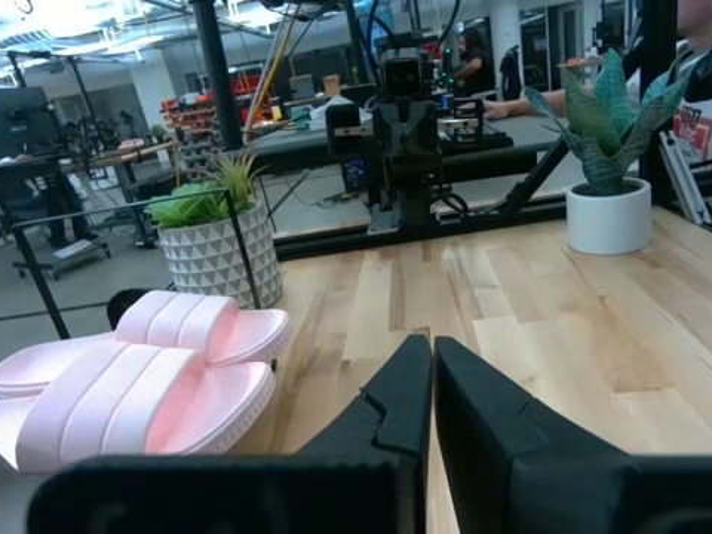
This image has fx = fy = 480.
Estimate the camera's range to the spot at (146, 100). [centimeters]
396 centimeters.

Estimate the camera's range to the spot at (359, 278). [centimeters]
52 centimeters.

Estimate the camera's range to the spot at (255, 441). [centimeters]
34 centimeters.

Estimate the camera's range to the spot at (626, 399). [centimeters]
29 centimeters.

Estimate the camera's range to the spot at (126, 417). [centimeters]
27 centimeters.

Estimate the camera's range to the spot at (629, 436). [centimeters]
27 centimeters.

